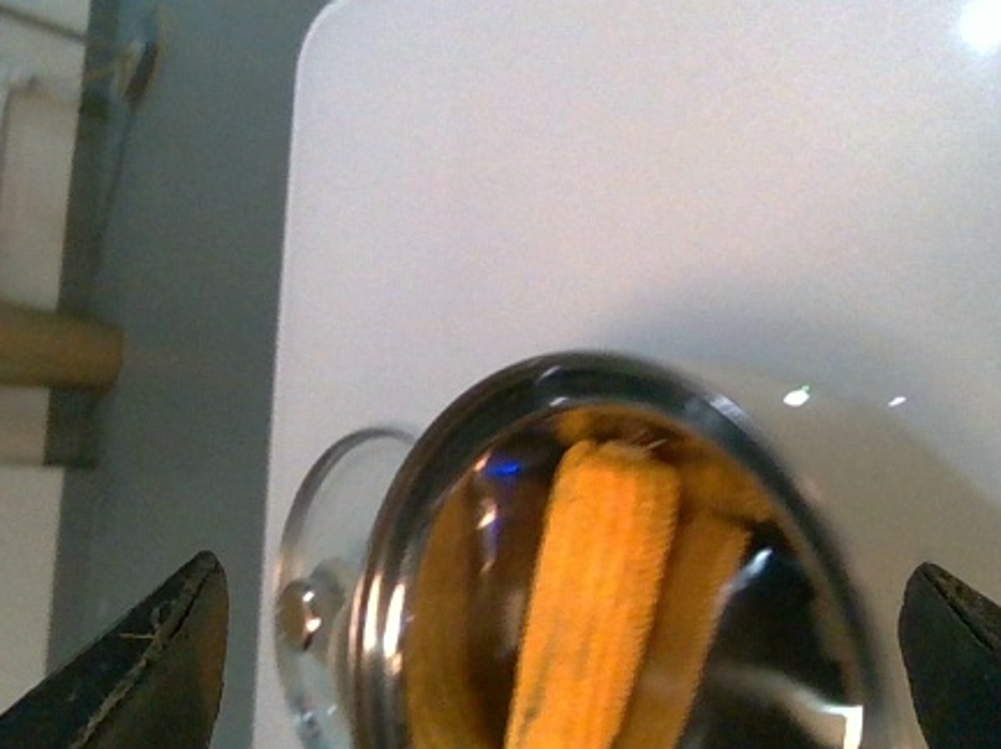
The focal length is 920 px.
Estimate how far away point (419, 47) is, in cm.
67.0
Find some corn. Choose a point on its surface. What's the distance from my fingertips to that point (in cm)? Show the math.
Where the fingertips would meet: pixel (560, 592), depth: about 10.0 cm
Corn: pixel (613, 500), depth: about 34.1 cm
Forward = object depth - fingertip depth = 34.1 - 10.0 = 24.1 cm
Right of the fingertips: about 3.9 cm
Down from the fingertips: about 2.0 cm
Total distance = sqrt(forward^2 + right^2 + down^2) = sqrt(24.1^2 + 3.9^2 + 2.0^2) = 24.5 cm
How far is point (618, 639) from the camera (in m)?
0.345
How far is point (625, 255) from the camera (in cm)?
50.2
